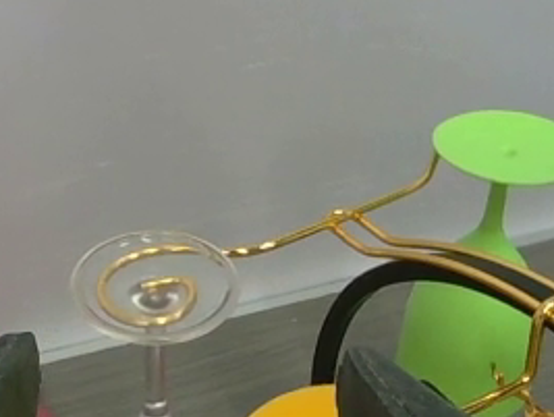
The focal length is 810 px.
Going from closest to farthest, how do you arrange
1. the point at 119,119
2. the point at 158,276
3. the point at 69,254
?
1. the point at 158,276
2. the point at 119,119
3. the point at 69,254

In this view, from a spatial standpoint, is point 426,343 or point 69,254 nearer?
point 426,343

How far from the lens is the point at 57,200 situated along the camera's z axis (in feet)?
1.92

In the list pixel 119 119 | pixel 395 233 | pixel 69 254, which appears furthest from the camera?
pixel 395 233

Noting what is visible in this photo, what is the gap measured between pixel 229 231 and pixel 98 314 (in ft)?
1.17

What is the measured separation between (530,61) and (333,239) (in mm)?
220

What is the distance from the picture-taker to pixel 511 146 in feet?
1.42

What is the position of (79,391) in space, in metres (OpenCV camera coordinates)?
(-0.152, 0.141, 0.609)

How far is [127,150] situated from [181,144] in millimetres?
41

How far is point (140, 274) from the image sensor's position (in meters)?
0.34

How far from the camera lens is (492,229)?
1.503 ft

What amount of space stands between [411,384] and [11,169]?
48.5 centimetres

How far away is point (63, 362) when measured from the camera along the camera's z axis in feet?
2.07

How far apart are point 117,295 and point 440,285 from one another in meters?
0.21

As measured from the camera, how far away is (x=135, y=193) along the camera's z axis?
614 mm

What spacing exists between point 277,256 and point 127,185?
0.16m

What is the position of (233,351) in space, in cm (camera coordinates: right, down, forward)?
(-3.6, 11.7, 65.8)

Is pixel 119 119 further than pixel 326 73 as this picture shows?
No

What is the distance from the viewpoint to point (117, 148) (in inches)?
23.03

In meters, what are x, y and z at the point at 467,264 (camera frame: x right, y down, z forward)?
(0.073, 0.022, 0.325)

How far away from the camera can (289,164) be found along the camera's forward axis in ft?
2.17

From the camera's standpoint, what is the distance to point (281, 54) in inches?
23.64

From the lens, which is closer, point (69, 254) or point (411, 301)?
point (411, 301)
